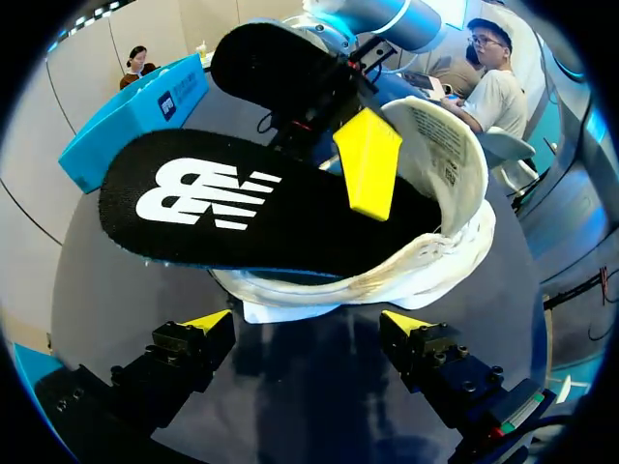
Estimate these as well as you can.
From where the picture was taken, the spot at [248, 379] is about 0.146 m away.
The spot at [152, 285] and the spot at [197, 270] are 0.068 m apart.
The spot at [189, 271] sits 0.194 m from the camera.
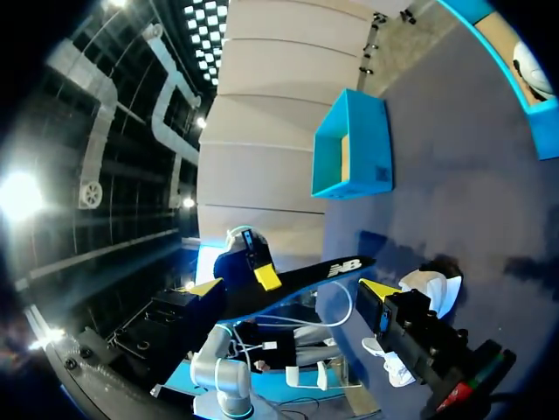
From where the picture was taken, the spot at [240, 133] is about 1.766 m away.
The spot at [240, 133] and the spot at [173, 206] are 4.268 m apart.
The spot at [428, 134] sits 0.302 m from the camera.
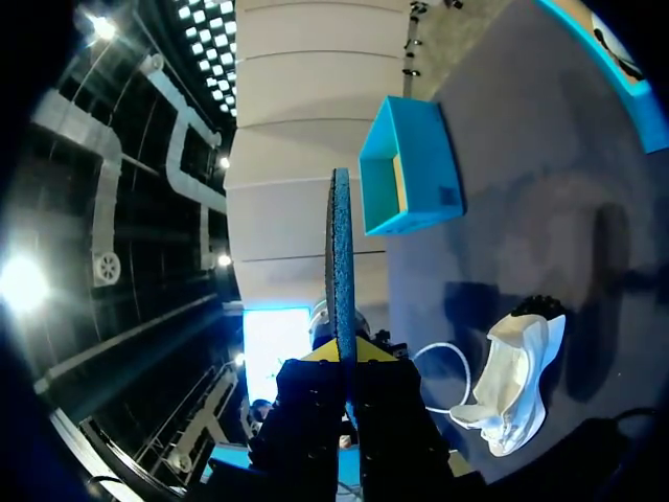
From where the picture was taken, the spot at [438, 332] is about 0.570 m away.
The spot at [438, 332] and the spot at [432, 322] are 0.042 m apart.
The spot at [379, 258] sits 2.077 m from the camera.
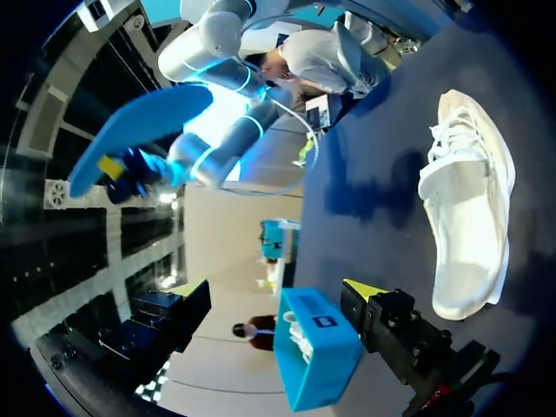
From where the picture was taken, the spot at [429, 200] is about 0.134 m away.
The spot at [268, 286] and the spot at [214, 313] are 1.035 m apart.
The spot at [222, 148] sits 0.443 m from the camera.
